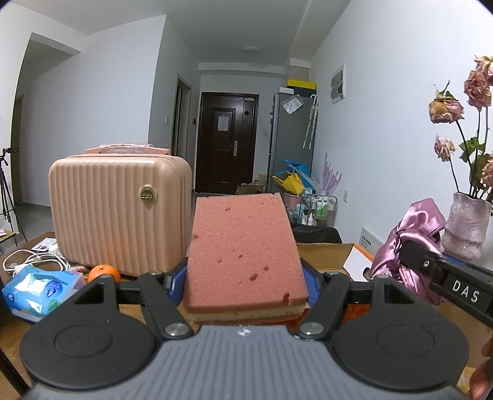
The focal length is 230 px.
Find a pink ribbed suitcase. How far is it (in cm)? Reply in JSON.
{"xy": [122, 210], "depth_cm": 36.3}
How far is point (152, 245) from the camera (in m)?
0.379
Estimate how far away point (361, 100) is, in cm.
144.3
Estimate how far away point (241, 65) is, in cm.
388.8
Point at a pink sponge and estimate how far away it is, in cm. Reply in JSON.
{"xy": [243, 271], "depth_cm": 12.7}
